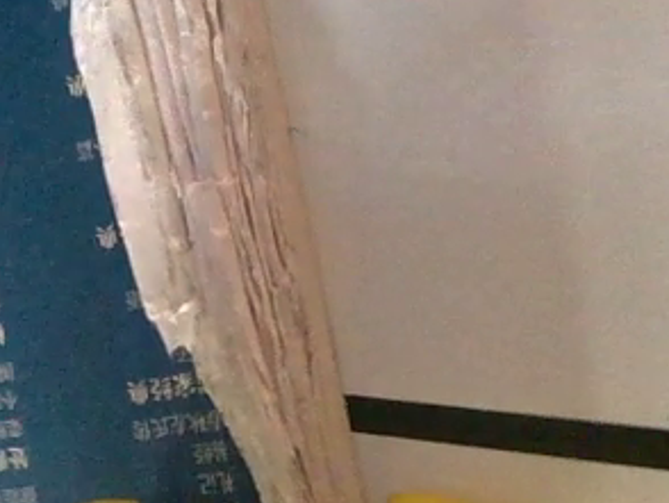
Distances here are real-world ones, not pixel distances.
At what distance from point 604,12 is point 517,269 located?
2.7 cm

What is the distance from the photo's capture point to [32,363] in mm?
99

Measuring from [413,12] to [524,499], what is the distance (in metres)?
0.051

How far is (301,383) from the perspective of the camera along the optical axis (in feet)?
0.296

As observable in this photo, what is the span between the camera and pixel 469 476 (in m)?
0.094

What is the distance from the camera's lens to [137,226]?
0.277 feet

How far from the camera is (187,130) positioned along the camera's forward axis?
3.36 inches

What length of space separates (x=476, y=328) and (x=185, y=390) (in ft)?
0.100

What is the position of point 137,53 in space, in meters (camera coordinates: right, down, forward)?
(-0.019, -0.019, 0.085)

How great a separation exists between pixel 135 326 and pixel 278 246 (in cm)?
1.8

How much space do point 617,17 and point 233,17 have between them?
38 mm

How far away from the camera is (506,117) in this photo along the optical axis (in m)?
0.093

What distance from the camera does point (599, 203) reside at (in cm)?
9.0

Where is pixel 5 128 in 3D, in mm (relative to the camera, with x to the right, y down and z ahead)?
(-38, -14, 99)

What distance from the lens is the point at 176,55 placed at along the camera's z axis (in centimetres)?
8.6

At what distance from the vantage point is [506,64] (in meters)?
0.093

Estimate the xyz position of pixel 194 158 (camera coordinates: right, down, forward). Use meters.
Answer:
(-0.014, -0.009, 0.085)

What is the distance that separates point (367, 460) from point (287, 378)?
16 mm
